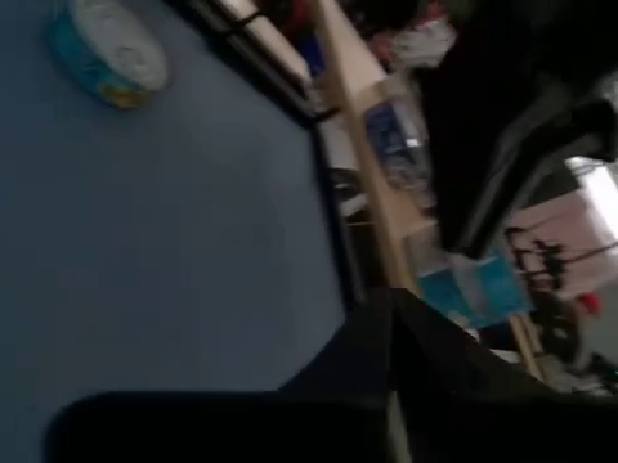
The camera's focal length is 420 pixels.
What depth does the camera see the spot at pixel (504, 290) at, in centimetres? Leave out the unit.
35.5
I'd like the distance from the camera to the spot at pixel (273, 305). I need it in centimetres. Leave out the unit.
41.1
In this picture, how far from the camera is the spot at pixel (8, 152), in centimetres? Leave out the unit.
25.5
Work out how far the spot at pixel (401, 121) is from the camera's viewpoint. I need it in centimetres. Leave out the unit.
34.3
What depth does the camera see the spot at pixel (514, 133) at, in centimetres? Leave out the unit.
15.8
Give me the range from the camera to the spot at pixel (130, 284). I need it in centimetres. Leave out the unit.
28.7
